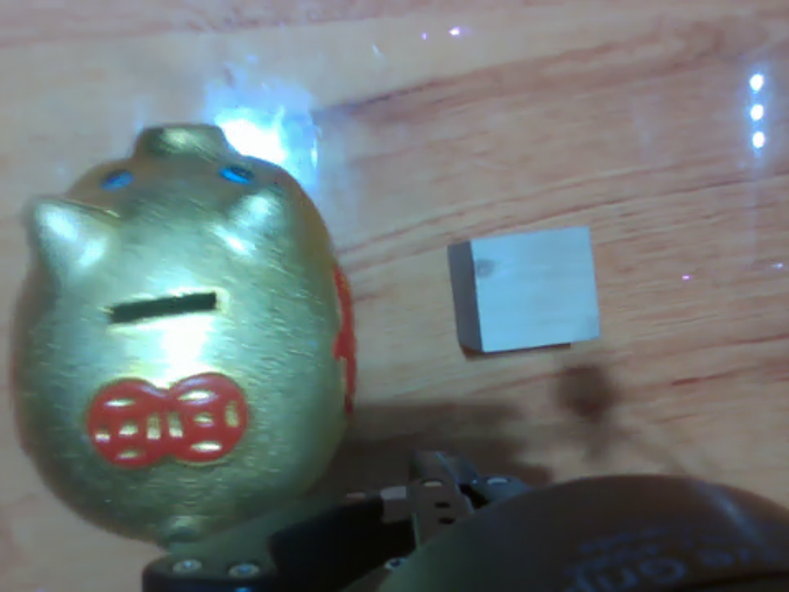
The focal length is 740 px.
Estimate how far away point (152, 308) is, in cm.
23.9
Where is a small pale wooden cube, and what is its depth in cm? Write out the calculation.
Position in the image: (526, 288)
Edges: (454, 299), (594, 283)
Apparent span = sqrt((594 - 454)**2 + (299 - 283)**2) = 141 px
True span ~ 6.2 cm
Distance = focal length * true span / apparent span = 740 * 6.2 / 141 = 32.5 cm
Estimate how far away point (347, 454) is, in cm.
36.2
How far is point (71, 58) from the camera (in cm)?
35.2
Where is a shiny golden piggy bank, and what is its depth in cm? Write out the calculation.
Position in the image: (178, 329)
Edges: (12, 337), (354, 337)
Apparent span = 354 - 12 = 342 px
True span ~ 12.0 cm
Distance = focal length * true span / apparent span = 740 * 12.0 / 342 = 26.0 cm
